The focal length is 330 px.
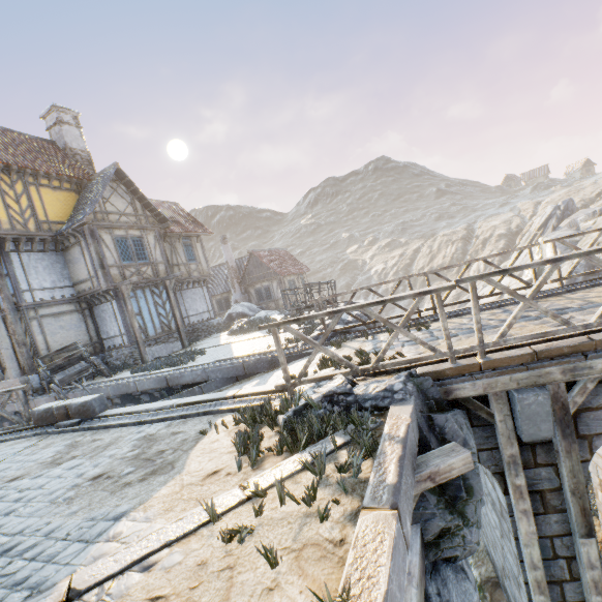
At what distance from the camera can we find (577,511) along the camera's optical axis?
4452 mm

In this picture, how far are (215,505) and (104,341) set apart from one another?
17.2 meters

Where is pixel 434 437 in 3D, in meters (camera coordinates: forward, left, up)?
(4.10, -1.71, -1.73)

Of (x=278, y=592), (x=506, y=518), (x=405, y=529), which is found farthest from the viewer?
(x=506, y=518)

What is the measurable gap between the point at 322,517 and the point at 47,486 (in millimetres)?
4445

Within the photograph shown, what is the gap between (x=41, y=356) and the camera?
14065 millimetres

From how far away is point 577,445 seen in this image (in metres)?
4.56

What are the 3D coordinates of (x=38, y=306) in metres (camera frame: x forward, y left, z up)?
(15.31, 11.76, -0.29)

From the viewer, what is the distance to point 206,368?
34.6ft

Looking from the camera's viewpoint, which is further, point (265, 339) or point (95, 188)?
point (95, 188)

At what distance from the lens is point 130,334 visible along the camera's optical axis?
16.6 meters

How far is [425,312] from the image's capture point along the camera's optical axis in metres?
46.4

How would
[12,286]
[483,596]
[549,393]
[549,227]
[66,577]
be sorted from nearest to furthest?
[66,577] < [549,393] < [483,596] < [12,286] < [549,227]

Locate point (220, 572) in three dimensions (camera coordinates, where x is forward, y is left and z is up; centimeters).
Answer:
(236, 57, -196)

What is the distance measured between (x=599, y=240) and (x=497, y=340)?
27.6 metres

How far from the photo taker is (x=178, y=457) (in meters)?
4.52

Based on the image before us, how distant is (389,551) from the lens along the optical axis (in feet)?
6.76

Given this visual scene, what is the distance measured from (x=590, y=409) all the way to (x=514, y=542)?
2.38m

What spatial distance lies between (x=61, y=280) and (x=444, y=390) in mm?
18199

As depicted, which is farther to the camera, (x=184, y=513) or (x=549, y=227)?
(x=549, y=227)

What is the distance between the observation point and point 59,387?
13016 millimetres

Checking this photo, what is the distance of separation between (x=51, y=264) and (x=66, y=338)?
3.63 meters

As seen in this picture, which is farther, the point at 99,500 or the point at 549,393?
the point at 549,393
